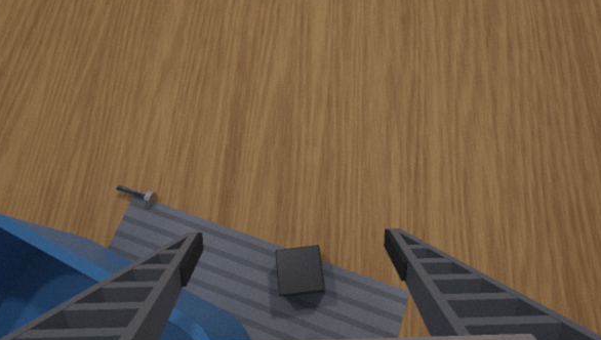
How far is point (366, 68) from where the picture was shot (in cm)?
30.7

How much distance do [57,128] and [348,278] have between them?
0.824 ft

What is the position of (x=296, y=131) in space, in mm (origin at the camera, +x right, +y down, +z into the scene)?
(-3, -29, 294)

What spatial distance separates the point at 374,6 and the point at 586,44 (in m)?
0.164

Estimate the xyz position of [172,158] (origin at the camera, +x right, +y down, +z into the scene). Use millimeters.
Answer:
(-95, -9, 296)

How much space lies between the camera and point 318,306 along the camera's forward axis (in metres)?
0.250

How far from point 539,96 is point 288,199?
19.9 cm

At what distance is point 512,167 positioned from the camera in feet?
0.887

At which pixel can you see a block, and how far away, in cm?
(299,270), 23.2 cm

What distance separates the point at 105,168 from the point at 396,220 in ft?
0.711

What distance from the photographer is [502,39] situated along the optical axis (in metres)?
0.305

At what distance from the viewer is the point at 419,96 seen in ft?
0.967

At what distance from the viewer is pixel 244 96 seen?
0.308 m

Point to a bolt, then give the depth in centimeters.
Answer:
(147, 198), 27.5 centimeters

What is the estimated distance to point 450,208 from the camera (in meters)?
0.265

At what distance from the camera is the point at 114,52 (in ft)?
1.094
